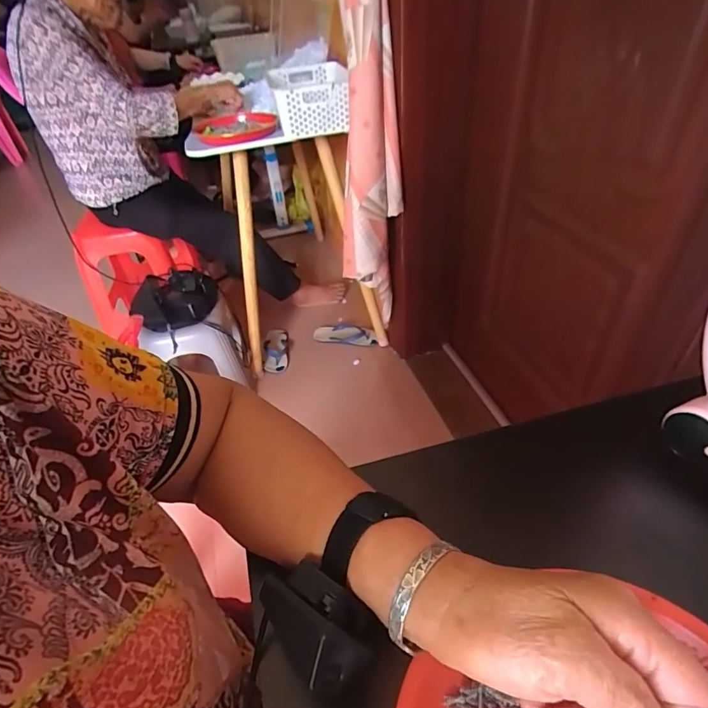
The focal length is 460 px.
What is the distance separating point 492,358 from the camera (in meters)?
1.447

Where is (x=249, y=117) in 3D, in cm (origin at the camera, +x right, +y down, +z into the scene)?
(-29.4, -65.7, 132.2)

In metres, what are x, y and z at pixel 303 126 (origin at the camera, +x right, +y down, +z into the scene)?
(-0.126, -0.557, 1.166)

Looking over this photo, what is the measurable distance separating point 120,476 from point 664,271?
88.1 centimetres

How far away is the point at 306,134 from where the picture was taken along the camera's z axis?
1.187 meters

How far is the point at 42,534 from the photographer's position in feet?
0.633

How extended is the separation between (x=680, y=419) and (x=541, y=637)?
249 mm

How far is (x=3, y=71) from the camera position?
1.750 meters

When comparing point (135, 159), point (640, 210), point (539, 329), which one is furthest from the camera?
point (135, 159)

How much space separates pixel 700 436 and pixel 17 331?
424 millimetres

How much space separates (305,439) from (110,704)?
172 millimetres

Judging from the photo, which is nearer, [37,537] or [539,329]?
[37,537]

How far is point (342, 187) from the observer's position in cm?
137.3

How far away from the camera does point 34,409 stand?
0.640ft

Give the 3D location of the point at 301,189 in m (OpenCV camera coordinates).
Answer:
(-0.270, -0.838, 2.402)

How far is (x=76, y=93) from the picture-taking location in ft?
3.832

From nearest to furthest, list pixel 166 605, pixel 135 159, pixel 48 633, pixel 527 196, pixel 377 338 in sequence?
pixel 48 633 → pixel 166 605 → pixel 527 196 → pixel 135 159 → pixel 377 338

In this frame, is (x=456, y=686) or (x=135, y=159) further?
(x=135, y=159)

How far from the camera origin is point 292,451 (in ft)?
0.990

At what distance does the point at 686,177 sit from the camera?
0.695m

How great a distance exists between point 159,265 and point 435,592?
152.2 cm

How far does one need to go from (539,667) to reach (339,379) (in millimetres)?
1499

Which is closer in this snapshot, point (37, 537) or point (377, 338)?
point (37, 537)
